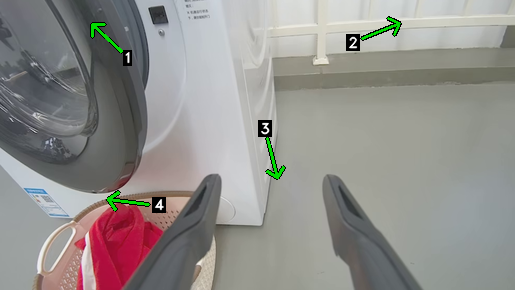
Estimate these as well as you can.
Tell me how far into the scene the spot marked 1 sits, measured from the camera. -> The camera is 0.247 meters from the spot marked 1.
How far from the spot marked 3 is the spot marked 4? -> They're about 0.443 meters apart.
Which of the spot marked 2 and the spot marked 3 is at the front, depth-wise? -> The spot marked 3 is the nearer one.
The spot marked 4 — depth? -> 0.566 meters.
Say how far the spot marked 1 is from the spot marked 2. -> Close to 1.324 meters.
